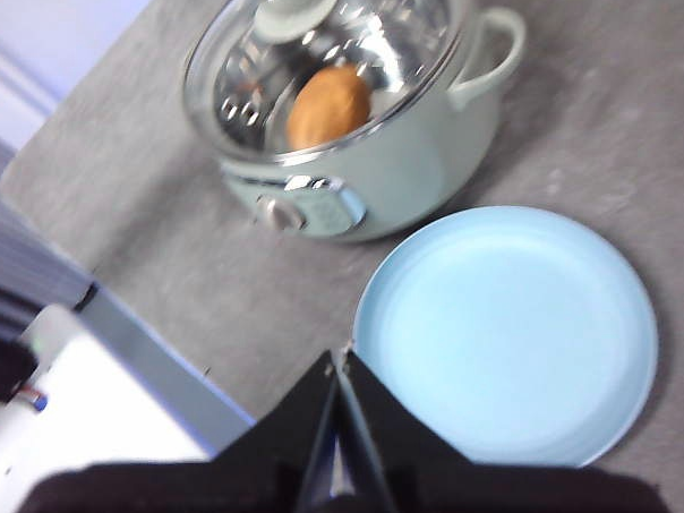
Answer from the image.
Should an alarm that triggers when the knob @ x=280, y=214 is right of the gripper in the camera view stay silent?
yes
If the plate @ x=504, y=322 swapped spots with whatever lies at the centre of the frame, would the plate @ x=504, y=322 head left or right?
left
